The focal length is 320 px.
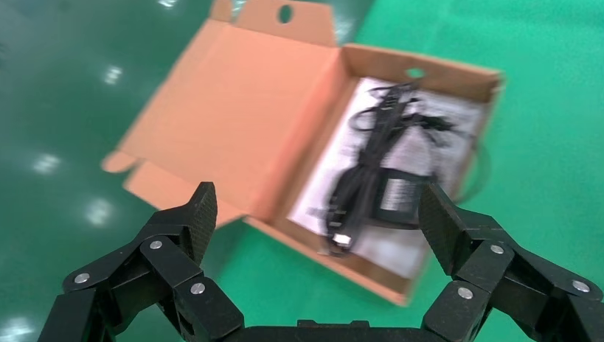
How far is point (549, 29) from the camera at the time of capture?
13.53 inches

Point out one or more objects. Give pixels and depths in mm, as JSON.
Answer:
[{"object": "box", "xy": [422, 74], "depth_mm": 336}]

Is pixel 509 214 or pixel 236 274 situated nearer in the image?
pixel 509 214

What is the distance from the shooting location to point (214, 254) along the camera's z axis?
0.41 meters

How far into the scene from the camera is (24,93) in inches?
26.25

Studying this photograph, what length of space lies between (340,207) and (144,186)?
0.779 ft

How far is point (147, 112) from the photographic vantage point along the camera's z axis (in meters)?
0.43

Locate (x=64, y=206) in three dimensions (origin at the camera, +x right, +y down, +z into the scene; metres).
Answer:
(-0.387, 0.057, 0.515)

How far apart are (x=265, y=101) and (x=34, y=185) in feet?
1.57

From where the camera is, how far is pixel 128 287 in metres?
0.10

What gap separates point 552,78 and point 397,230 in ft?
0.72

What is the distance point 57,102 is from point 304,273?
602mm

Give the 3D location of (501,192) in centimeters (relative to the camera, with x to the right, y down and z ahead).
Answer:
(19.0, 2.1, 30.4)

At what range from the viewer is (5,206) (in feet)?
1.84

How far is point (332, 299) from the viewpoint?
1.123ft

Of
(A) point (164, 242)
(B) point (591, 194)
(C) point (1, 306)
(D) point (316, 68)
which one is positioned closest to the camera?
(A) point (164, 242)

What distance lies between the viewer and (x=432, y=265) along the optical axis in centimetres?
31.6

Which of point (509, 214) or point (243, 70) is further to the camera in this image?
point (243, 70)
